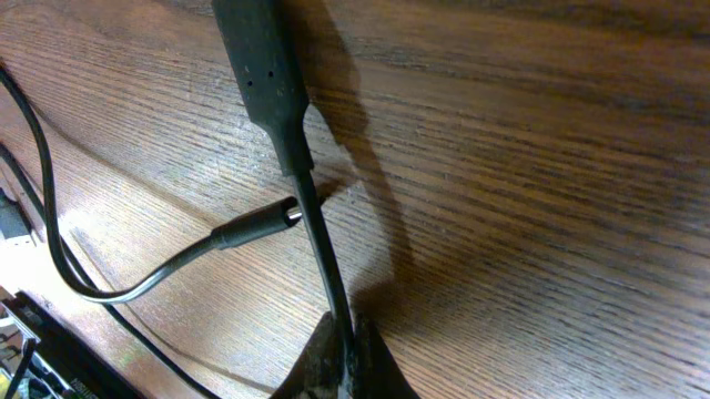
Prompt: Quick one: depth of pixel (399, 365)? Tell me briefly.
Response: Estimated at 3.8 in.

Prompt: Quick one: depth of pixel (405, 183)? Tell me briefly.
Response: Estimated at 2.8 in.

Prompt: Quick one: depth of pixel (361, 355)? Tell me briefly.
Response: Estimated at 2.7 in.

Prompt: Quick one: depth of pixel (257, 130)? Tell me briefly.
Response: Estimated at 3.4 in.

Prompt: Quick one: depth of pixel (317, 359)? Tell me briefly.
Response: Estimated at 2.6 in.

